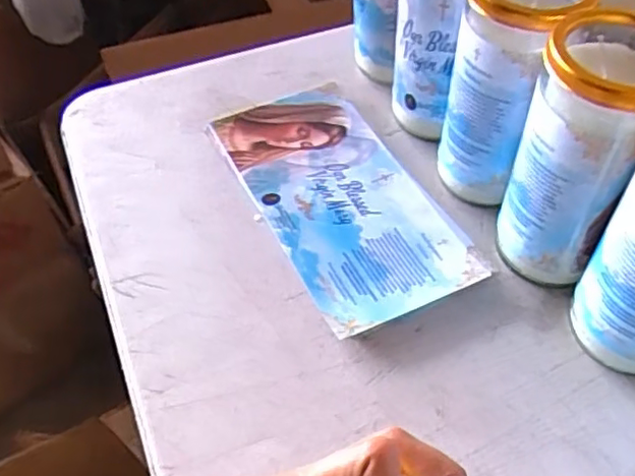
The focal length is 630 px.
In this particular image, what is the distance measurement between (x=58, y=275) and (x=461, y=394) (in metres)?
0.869

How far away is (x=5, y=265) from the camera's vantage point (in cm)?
100.9

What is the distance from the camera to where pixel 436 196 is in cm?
42.6

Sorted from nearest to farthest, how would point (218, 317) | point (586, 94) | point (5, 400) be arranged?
point (586, 94) → point (218, 317) → point (5, 400)

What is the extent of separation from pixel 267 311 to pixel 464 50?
18.5cm

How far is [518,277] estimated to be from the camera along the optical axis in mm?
377

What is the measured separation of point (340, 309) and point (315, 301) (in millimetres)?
17

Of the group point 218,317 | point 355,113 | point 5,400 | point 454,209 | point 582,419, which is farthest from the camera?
point 5,400

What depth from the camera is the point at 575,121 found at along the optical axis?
28.4 centimetres

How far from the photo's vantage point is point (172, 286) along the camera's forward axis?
0.387 meters

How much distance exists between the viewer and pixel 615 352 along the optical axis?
0.317 metres

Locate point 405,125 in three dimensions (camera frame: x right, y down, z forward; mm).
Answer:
(65, -81, 460)

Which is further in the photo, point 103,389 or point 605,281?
point 103,389

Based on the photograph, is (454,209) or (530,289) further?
(454,209)

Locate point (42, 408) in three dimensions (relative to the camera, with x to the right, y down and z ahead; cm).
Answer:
(-45.2, 28.3, 107.9)

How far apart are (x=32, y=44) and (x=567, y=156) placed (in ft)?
3.878

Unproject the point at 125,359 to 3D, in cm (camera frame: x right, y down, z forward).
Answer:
(-10.6, 6.8, 36.0)

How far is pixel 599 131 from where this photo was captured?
0.280 meters

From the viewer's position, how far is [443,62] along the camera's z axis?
0.401m

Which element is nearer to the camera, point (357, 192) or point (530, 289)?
point (530, 289)

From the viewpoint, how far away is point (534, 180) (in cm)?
32.5

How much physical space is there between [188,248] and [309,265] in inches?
3.14

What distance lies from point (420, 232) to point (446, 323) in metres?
0.067
